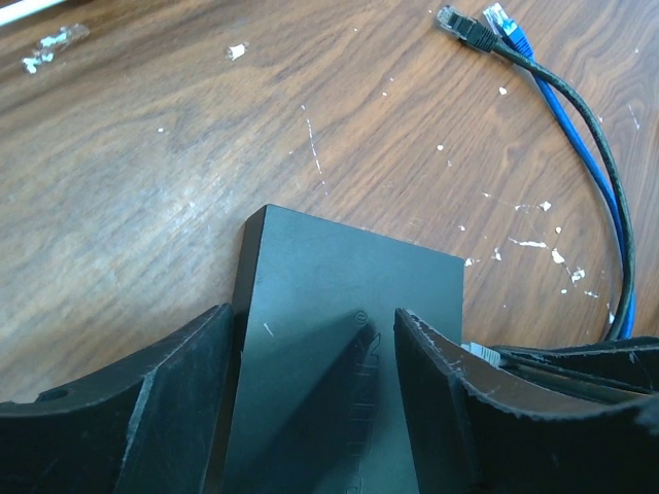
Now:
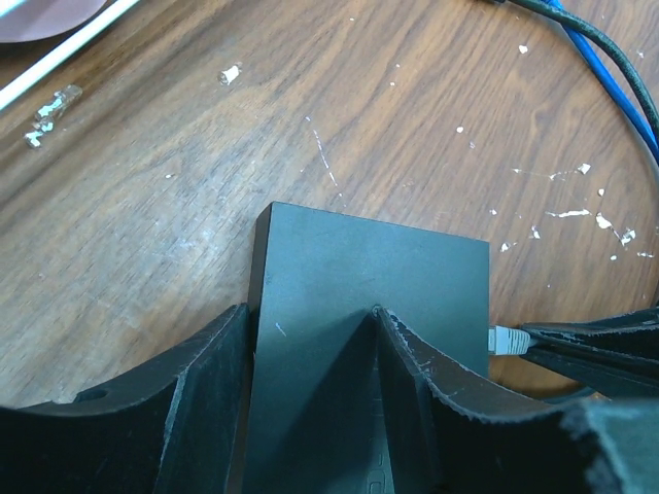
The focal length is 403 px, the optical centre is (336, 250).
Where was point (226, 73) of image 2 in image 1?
[232, 49]
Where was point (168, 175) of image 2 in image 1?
[160, 129]
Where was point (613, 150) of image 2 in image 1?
[571, 195]
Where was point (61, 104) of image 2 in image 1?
[65, 39]
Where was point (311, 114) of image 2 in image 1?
[306, 104]
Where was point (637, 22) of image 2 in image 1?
[599, 92]
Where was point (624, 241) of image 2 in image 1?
[574, 278]
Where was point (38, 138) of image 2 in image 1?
[35, 65]
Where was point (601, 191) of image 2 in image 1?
[558, 230]
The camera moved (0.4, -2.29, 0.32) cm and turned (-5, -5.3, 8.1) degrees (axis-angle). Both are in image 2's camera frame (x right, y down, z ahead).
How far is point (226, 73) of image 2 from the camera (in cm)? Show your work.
In image 1: (232, 49)
Lens distortion: small
With the camera's turn undone = (232, 49) rotated by (5, 5.3, -8.1) degrees = (237, 23)
Shift in y = 23 - 73 = -50 px
Pixels from centre = 23 - 250 = -227 px
Depth = (focal length · move down - pixels from centre · move ahead) / shift = (403 · (-2.29) - (-227) · 0.32) / (-50) = (-922.87 - (-72.64)) / (-50) = -850.23 / (-50) = 17.0 cm
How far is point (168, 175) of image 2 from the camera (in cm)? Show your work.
In image 1: (160, 129)
Lens distortion: small
With the camera's turn undone = (160, 129) rotated by (5, 5.3, -8.1) degrees = (181, 119)
Shift in y = 119 - 175 = -56 px
Pixels from centre = 119 - 250 = -131 px
Depth = (focal length · move down - pixels from centre · move ahead) / shift = (403 · (-2.29) - (-131) · 0.32) / (-56) = (-922.87 - (-41.92)) / (-56) = -880.95 / (-56) = 15.7 cm
